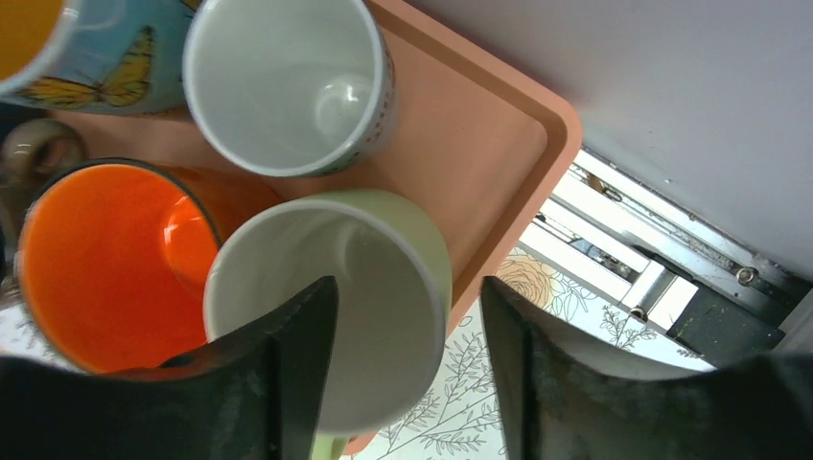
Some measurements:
Compute the distance along the gripper's forward axis from the finger tips to the orange mug. -> About 5.2 cm.
If I wanted my jaws lined up with the orange mug, how far would I slide sideways? -> 13.7 cm left or so.
